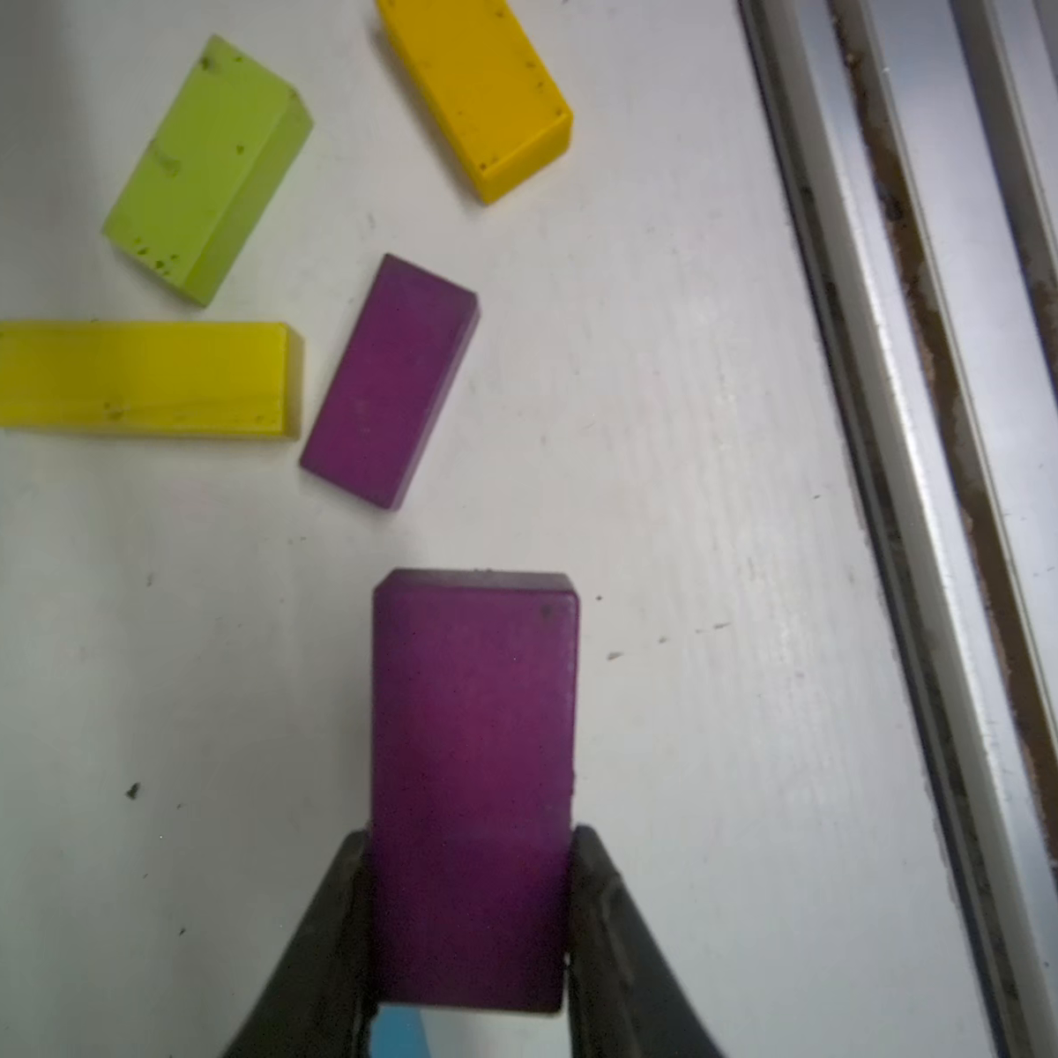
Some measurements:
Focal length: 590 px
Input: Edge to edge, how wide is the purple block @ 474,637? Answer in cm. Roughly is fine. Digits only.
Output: 3
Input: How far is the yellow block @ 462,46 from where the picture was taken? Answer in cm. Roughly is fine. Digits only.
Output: 16
